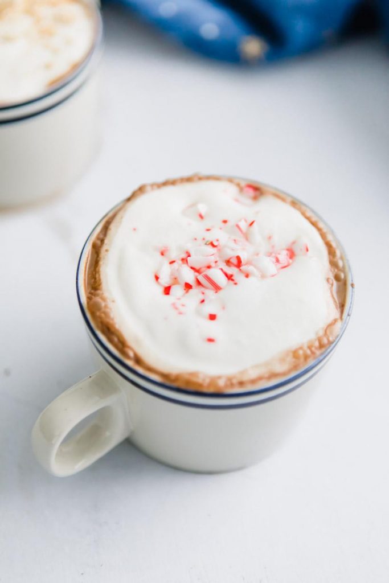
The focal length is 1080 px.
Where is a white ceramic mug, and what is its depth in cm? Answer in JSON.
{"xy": [167, 412], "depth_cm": 35.3}
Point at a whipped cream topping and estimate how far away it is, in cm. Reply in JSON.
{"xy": [215, 282], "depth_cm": 36.3}
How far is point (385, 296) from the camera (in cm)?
45.5
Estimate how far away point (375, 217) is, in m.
0.486
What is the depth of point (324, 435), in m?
0.410
